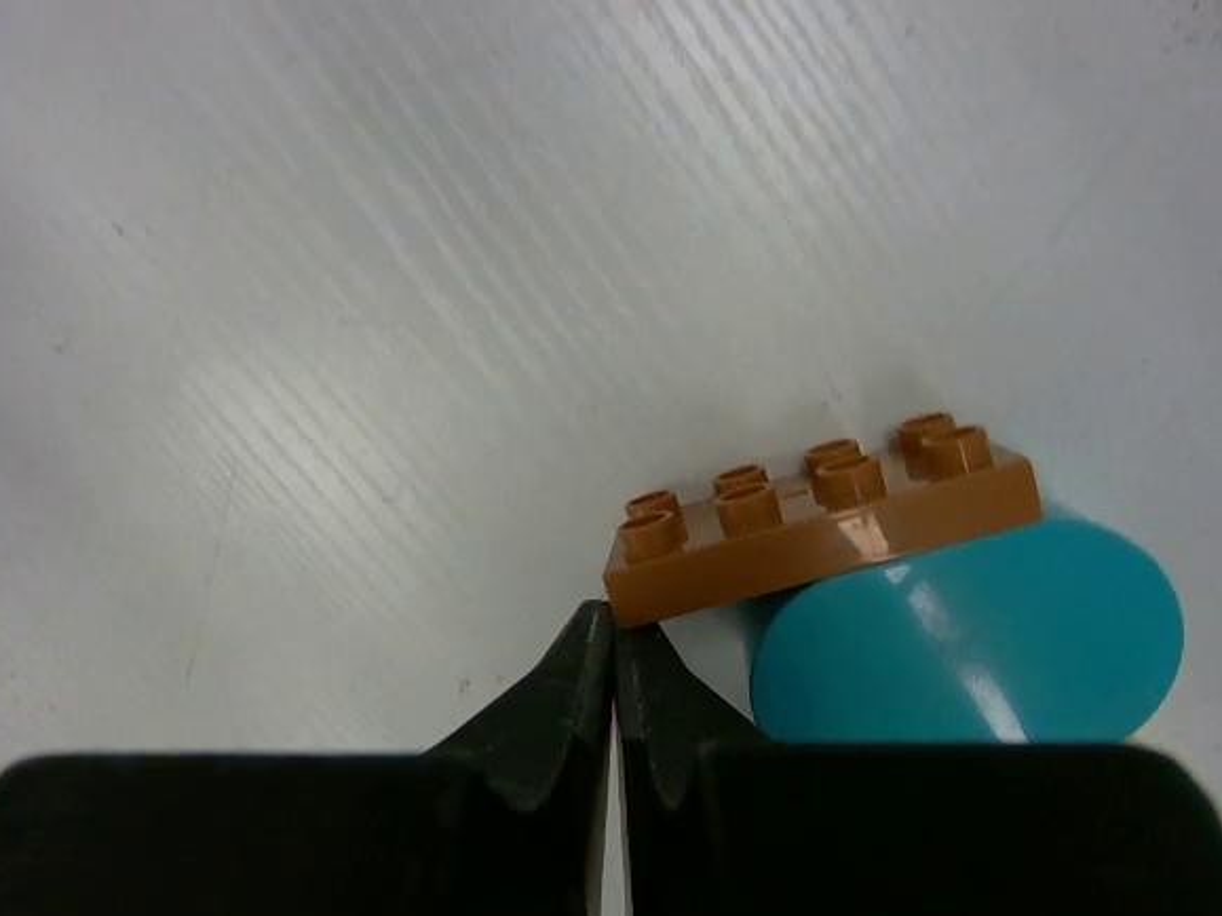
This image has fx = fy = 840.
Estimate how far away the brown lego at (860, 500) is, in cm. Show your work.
Real size ~ 6.3 cm
Endpoints: (607, 568), (1021, 457)
Apparent size = sqrt((1021 - 607)**2 + (568 - 457)**2) = 429 px
Distance from the camera = focal length * real size / apparent size = 840 * 6.3 / 429 = 12.3 cm
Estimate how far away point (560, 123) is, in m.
0.14
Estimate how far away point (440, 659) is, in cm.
16.4
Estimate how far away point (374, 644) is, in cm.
16.4
